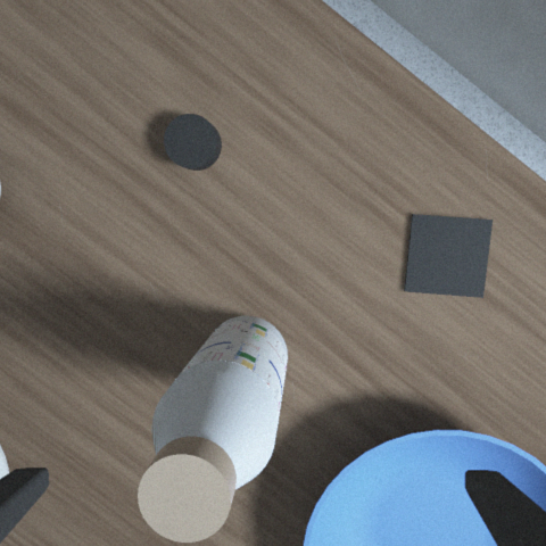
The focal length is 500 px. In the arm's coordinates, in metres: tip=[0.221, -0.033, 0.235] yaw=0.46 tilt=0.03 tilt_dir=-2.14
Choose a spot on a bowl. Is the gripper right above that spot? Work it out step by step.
Bowl: at (430, 493)
Spot straight below the gripper: (291, 303)
Gap right in the image ≈ 0.089 m
Gap up in the image ≈ -0.122 m
Image right, in the arm's axes = (cos(yaw), sin(yaw)) = (cos(0.46), sin(0.46)) = (0.896, 0.444)
Image up, in the arm's axes = (-sin(yaw), cos(yaw)) = (-0.444, 0.896)
Move = gap right × image right + gap up × image up = 0.089 × (0.896, 0.444) + (-0.122) × (-0.444, 0.896) = (0.134, -0.070) m
New position = tip + move = (0.221, -0.033) + (0.134, -0.070) = (0.355, -0.103) m
Distance to move = √(0.134² + (-0.070)²) = 0.151 m
Lined up (within 0.02 m)? 0.151 ≥ 0.02, so no
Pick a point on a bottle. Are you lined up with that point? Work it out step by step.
Bottle: at (214, 429)
Spot straight below the gripper: (291, 303)
Gap right in the image ≈ -0.022 m
Gap up in the image ≈ -0.020 m
Image right, in the arm's axes = (cos(yaw), sin(yaw)) = (cos(0.46), sin(0.46)) = (0.896, 0.444)
Image up, in the arm's axes = (-sin(yaw), cos(yaw)) = (-0.444, 0.896)
Move = gap right × image right + gap up × image up = -0.022 × (0.896, 0.444) + (-0.020) × (-0.444, 0.896) = (-0.011, -0.028) m
New position = tip + move = (0.221, -0.033) + (-0.011, -0.028) = (0.210, -0.061) m
Distance to move = √((-0.011)² + (-0.028)²) = 0.030 m
Lined up (within 0.02 m)? 0.030 ≥ 0.02, so no
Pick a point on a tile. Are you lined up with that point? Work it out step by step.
Tile: at (447, 255)
Spot straight below the gripper: (291, 303)
Gap right in the image ≈ 0.094 m
Gap up in the image ≈ 0.030 m
Image right, in the arm's axes = (cos(yaw), sin(yaw)) = (cos(0.46), sin(0.46)) = (0.896, 0.444)
Image up, in the arm's axes = (-sin(yaw), cos(yaw)) = (-0.444, 0.896)
Move = gap right × image right + gap up × image up = 0.094 × (0.896, 0.444) + 0.030 × (-0.444, 0.896) = (0.071, 0.069) m
New position = tip + move = (0.221, -0.033) + (0.071, 0.069) = (0.292, 0.036) m
Distance to move = √(0.071² + 0.069²) = 0.099 m
Lined up (within 0.02 m)? 0.099 ≥ 0.02, so no
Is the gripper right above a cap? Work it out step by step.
Cap: at (192, 142)
Spot straight below the gripper: (291, 303)
Gap right in the image ≈ -0.055 m
Gap up in the image ≈ 0.096 m
Image right, in the arm's axes = (cos(yaw), sin(yaw)) = (cos(0.46), sin(0.46)) = (0.896, 0.444)
Image up, in the arm's axes = (-sin(yaw), cos(yaw)) = (-0.444, 0.896)
Move = gap right × image right + gap up × image up = -0.055 × (0.896, 0.444) + 0.096 × (-0.444, 0.896) = (-0.092, 0.062) m
New position = tip + move = (0.221, -0.033) + (-0.092, 0.062) = (0.129, 0.029) m
Distance to move = √((-0.092)² + 0.062²) = 0.111 m
Lined up (within 0.02 m)? 0.111 ≥ 0.02, so no
